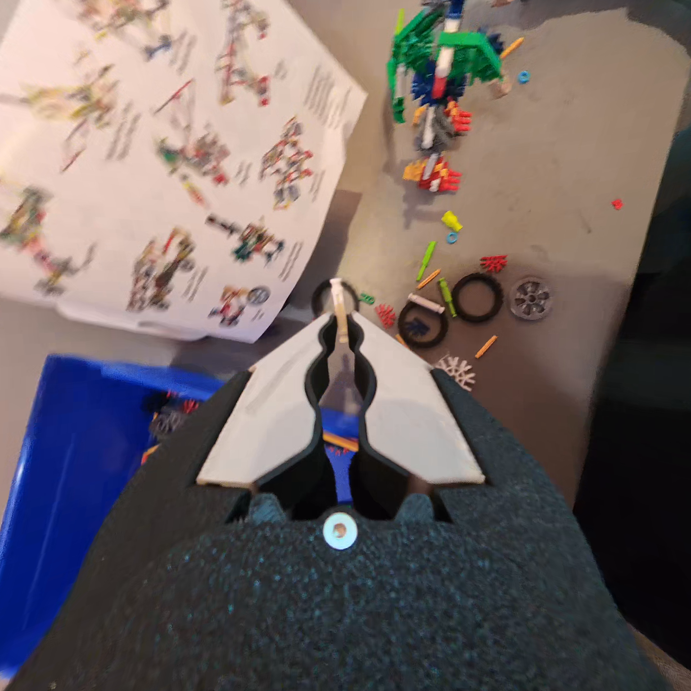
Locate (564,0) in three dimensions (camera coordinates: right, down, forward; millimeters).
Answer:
(201, -316, 265)

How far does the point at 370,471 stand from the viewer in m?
0.07

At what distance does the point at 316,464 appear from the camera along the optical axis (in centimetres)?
7.2

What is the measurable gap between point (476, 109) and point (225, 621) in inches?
14.59

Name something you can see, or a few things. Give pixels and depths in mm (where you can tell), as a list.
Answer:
- grey wheel hub [531, 298]: 265 mm
- instruction sheet [157, 149]: 132 mm
- black tyre ring [324, 295]
- blue bin [67, 448]: 198 mm

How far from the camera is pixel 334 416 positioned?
25.1 cm

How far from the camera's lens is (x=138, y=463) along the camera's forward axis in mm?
268

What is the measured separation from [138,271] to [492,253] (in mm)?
273

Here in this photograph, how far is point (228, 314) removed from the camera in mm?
181

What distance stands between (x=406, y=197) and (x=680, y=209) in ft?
2.80

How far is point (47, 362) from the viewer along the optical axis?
0.577ft

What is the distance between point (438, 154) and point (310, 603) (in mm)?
270

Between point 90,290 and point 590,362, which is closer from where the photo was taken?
point 90,290

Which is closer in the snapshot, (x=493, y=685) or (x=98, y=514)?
(x=493, y=685)

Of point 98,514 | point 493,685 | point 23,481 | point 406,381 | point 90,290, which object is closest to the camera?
point 493,685

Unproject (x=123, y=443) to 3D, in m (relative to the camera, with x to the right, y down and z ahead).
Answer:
(-0.187, 0.083, 0.244)

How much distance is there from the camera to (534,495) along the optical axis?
6.0 centimetres

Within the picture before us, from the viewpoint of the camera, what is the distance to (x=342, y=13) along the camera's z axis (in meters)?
0.27
